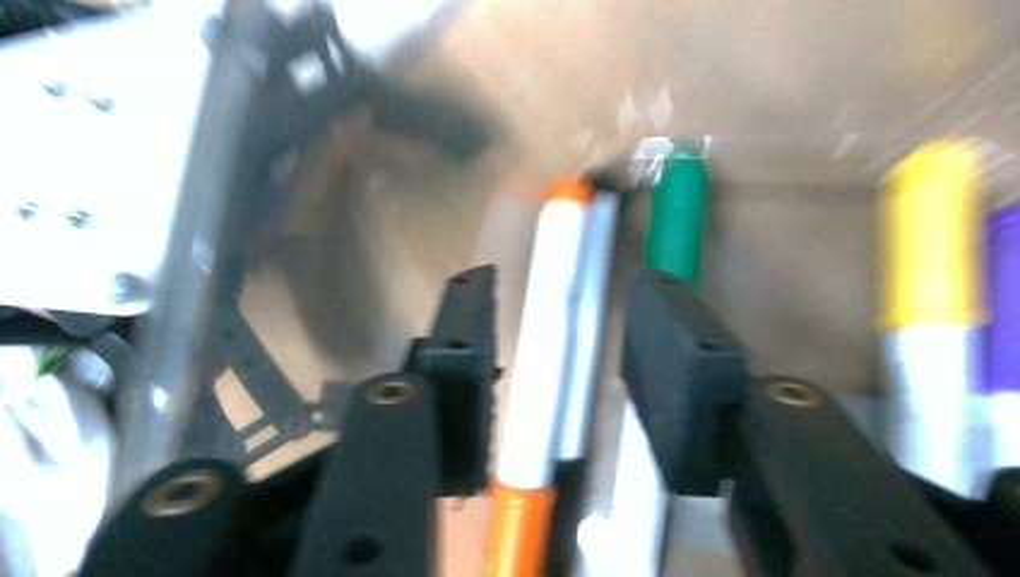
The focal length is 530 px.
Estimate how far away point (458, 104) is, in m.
0.209
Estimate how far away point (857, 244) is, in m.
0.153
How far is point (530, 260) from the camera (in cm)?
19.0
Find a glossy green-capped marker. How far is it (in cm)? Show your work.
Pixel: (674, 239)
Edges: (652, 211), (704, 217)
Span in the image = sqrt((704 - 652)**2 + (217 - 211)**2) = 52 px
True span ~ 1.6 cm
Distance from the camera = focal length * true span / span in the image = 530 * 1.6 / 52 = 16.3 cm
